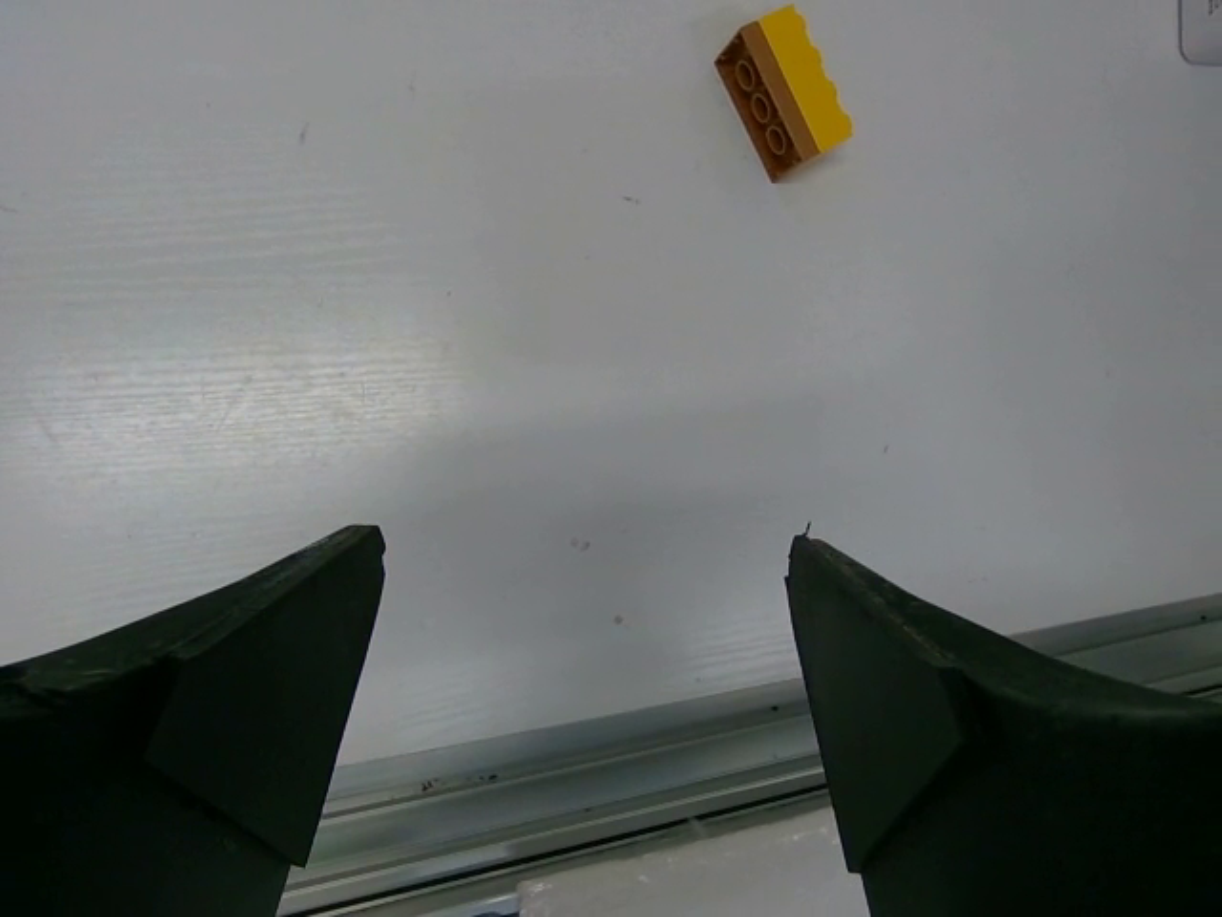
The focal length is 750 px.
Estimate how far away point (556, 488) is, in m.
0.343
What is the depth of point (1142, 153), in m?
0.413
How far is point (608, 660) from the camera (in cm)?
35.2
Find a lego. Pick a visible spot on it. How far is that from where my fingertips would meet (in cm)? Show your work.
Where the fingertips would meet: pixel (580, 549), depth ≈ 14.9 cm
Lego: pixel (783, 94), depth ≈ 33.0 cm
Ahead = object depth - fingertip depth = 33.0 - 14.9 = 18.1 cm
Right of the fingertips ≈ 8.2 cm
Down from the fingertips ≈ -18.1 cm
Straight-line distance = √(ahead² + right² + down²) = √(18.1² + 8.2² + (-18.1)²) = 26.9 cm
